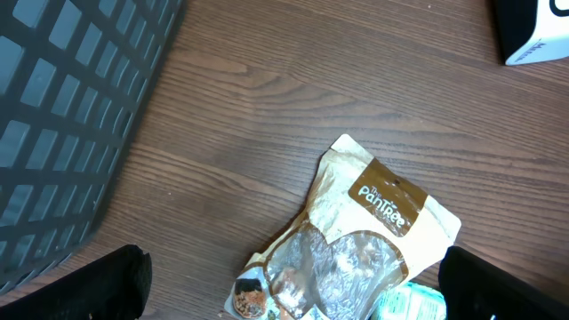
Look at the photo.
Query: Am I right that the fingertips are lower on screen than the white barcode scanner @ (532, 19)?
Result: Yes
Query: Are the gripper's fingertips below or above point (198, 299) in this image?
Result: Above
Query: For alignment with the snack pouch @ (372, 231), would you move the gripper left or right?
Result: Right
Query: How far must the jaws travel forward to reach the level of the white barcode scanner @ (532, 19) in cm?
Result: 26.0 centimeters
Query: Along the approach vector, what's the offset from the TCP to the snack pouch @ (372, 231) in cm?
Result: 15.3 centimeters
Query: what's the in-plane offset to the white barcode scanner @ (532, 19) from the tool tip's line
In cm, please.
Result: Right 25.5 centimeters, then up 7.4 centimeters
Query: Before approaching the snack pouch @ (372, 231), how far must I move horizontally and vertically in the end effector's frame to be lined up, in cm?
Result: Right 8.5 centimeters, then down 11.5 centimeters
